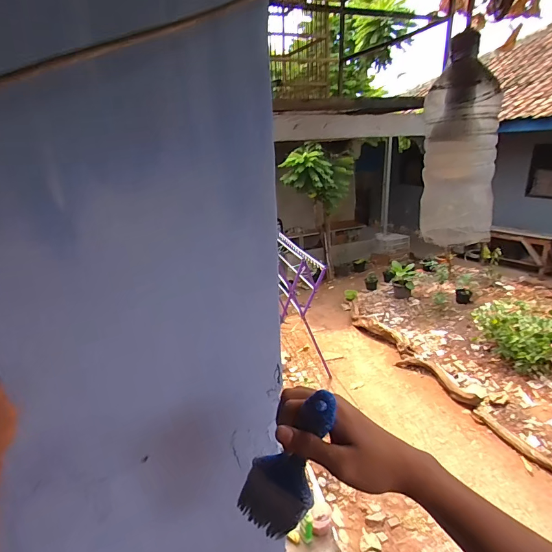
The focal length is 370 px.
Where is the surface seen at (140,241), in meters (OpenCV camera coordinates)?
(-0.154, -0.039, 0.427)

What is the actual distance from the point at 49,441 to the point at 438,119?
1.911ft

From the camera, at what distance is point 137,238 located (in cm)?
42.4

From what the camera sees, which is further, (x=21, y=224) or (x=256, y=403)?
(x=256, y=403)

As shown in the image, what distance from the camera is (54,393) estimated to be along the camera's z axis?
42.1 centimetres

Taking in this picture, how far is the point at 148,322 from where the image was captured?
455 mm

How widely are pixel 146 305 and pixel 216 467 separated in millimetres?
262

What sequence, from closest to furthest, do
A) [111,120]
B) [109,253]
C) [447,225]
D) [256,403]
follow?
[111,120] < [109,253] < [447,225] < [256,403]

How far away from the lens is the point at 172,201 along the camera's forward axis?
42.2 centimetres

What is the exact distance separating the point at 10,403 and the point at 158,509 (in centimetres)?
26.7

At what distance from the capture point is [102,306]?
43.0cm

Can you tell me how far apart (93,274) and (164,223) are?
0.313 feet

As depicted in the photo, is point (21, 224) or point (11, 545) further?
point (11, 545)

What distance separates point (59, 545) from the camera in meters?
0.48

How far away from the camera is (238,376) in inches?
20.06

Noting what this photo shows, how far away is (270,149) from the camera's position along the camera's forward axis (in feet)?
1.41

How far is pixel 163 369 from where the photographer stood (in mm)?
469

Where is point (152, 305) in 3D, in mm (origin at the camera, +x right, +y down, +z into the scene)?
(-149, 36, 454)

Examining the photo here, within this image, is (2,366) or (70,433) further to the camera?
(70,433)

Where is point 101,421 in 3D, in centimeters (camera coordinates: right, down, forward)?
(-21.0, 17.5, 45.2)

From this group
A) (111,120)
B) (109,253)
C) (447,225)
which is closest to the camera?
(111,120)

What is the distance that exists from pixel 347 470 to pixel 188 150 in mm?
351

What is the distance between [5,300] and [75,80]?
0.734 feet
